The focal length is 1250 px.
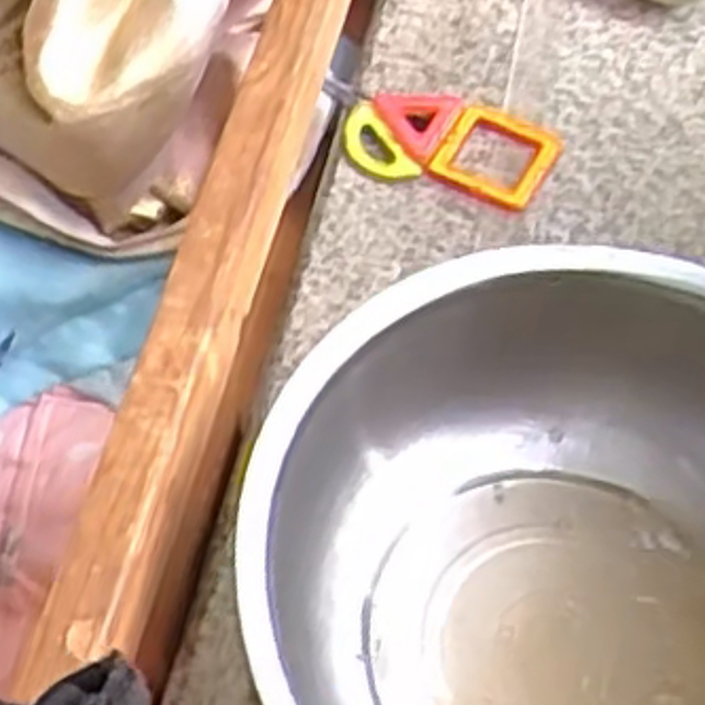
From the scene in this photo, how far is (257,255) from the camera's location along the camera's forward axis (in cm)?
51.6

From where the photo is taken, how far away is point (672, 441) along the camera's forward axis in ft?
1.758

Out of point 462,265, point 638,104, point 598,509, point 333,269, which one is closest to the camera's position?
point 462,265

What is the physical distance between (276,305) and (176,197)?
121mm

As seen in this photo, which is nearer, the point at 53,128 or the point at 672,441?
the point at 672,441

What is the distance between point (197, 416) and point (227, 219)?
8.7 centimetres

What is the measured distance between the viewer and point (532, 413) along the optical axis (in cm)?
54.1

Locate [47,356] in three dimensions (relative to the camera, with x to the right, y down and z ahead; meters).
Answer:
(-0.178, 0.002, 0.720)

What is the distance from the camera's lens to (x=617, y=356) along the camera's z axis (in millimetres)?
525

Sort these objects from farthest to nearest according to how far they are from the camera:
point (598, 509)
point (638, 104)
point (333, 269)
point (638, 104)
point (333, 269)
point (598, 509)

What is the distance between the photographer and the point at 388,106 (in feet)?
2.229

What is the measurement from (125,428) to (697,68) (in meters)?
0.418

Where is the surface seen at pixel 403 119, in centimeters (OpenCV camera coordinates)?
(2.7, -12.4, 67.4)

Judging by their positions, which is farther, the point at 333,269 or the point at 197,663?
the point at 333,269

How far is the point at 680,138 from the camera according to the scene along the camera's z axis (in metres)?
0.680

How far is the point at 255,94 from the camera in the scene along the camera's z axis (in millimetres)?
543

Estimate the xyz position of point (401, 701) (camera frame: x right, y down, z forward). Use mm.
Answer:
(19, 136, 485)

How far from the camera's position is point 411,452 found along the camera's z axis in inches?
20.90

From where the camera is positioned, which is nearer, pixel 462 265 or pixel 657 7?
pixel 462 265

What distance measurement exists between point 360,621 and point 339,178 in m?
0.246

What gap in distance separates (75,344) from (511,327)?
306 mm

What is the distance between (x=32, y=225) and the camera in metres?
0.678

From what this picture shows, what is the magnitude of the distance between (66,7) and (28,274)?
0.479ft
